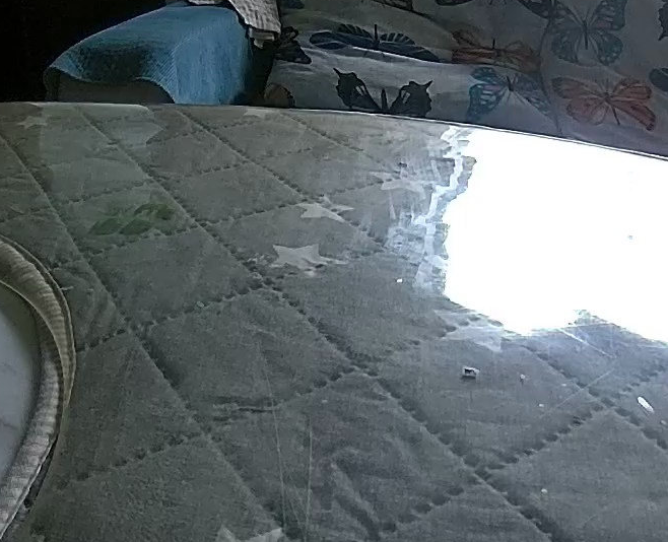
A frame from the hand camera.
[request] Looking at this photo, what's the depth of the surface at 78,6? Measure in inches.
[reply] 89.4 inches
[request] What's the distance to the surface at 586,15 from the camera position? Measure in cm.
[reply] 151.7 centimetres
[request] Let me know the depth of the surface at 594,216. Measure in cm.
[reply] 33.6 centimetres
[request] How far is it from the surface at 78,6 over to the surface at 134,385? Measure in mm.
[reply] 2370 millimetres
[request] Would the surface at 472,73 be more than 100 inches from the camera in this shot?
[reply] No
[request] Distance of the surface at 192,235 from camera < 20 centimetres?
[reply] No
